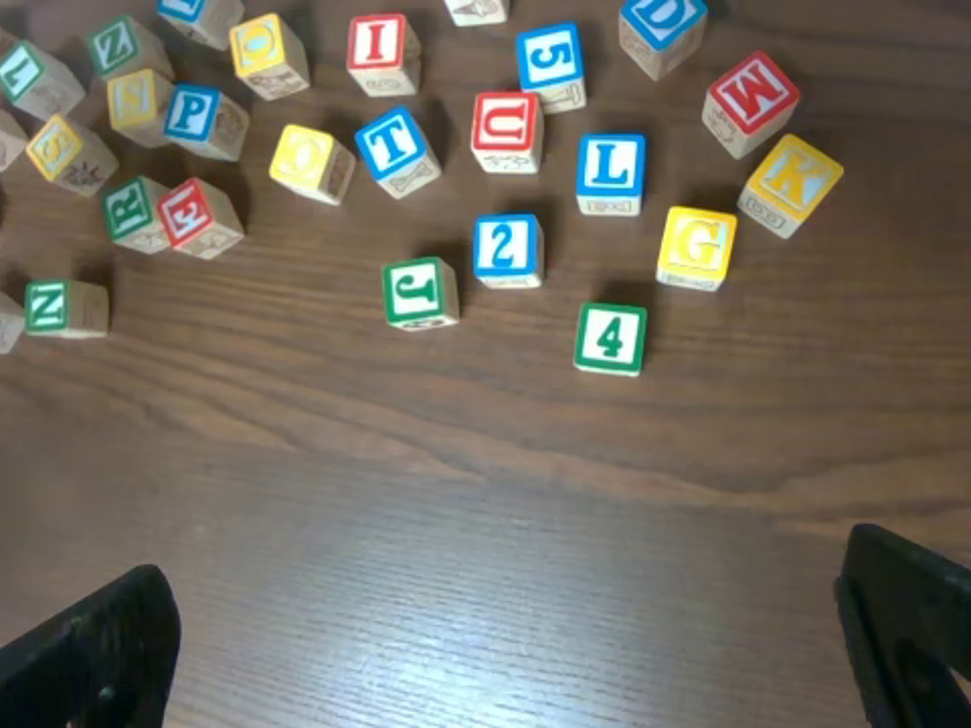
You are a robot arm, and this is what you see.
Would you say the block located at x=796, y=178 is wider than 13 millimeters? (yes/no) -> yes
